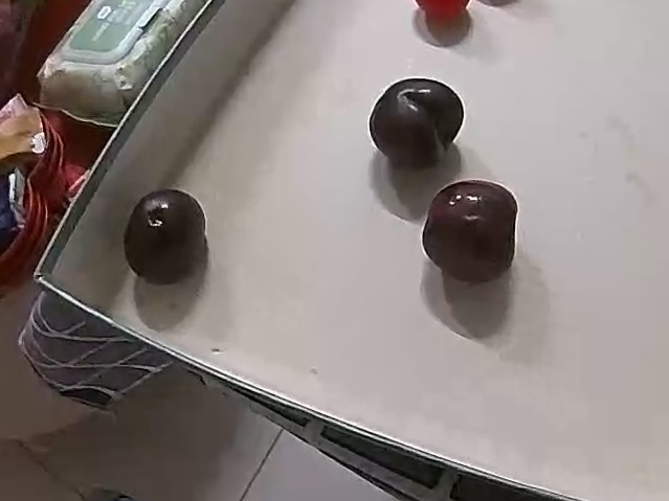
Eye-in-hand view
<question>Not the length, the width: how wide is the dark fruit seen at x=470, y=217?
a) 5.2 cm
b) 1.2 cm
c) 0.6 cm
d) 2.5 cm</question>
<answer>d</answer>
